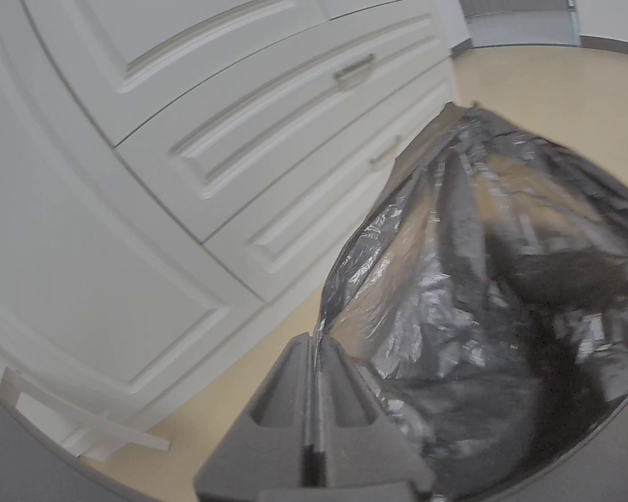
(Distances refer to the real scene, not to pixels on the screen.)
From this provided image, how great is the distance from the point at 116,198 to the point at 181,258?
0.418 feet

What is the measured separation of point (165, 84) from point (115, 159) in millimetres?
115

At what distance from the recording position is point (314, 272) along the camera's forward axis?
49.7 centimetres

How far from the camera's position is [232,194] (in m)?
0.326

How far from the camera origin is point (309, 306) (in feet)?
1.656

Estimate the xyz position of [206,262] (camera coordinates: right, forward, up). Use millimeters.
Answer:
(-171, 349, -22)

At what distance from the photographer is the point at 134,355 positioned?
338mm

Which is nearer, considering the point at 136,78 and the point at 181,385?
the point at 136,78

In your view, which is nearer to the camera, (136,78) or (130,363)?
(136,78)

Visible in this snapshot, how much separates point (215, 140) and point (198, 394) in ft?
1.778

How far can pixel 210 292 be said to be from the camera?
37.4cm

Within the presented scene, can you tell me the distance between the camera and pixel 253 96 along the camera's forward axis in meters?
0.278

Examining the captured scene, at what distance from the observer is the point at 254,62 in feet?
0.832

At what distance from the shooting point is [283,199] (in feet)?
1.239

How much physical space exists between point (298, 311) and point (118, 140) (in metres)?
0.452

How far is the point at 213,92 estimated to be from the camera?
248mm

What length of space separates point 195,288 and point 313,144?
12.31 inches

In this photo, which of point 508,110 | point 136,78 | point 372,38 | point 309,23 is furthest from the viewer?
point 508,110

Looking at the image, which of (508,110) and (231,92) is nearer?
(231,92)

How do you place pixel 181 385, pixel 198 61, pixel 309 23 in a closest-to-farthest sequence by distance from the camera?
pixel 198 61
pixel 309 23
pixel 181 385

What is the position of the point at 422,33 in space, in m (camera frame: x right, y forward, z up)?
(0.267, 0.372, 0.516)

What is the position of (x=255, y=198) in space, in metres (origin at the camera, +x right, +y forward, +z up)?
(-0.092, 0.349, 0.082)

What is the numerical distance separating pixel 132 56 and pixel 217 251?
11.95 inches
